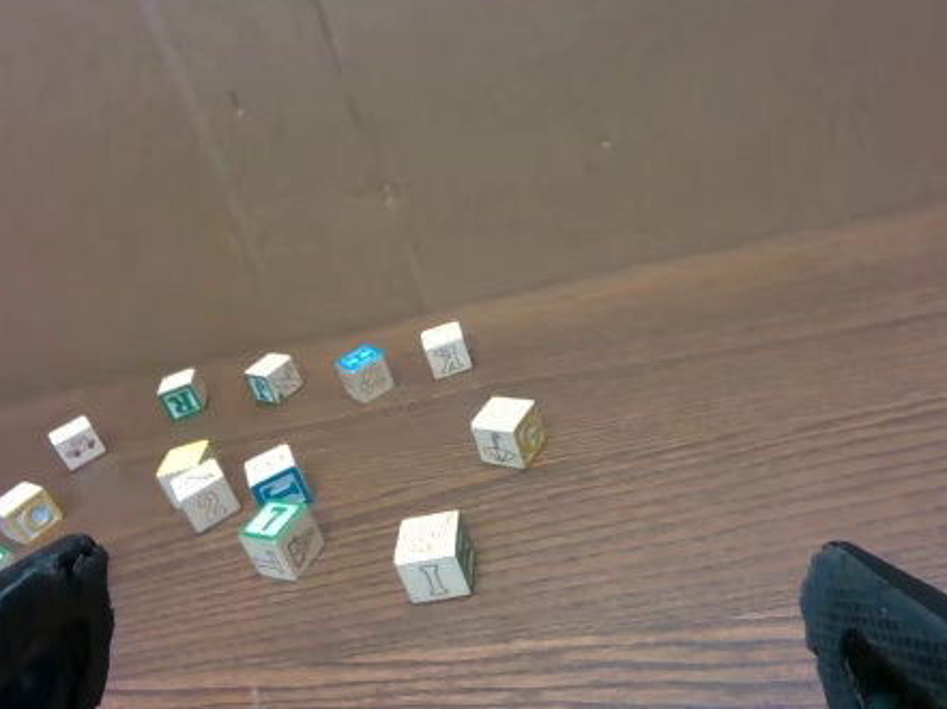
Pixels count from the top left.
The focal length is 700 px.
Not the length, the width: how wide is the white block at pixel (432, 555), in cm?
3.8 cm or so.
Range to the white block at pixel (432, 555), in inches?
Around 12.8 in.
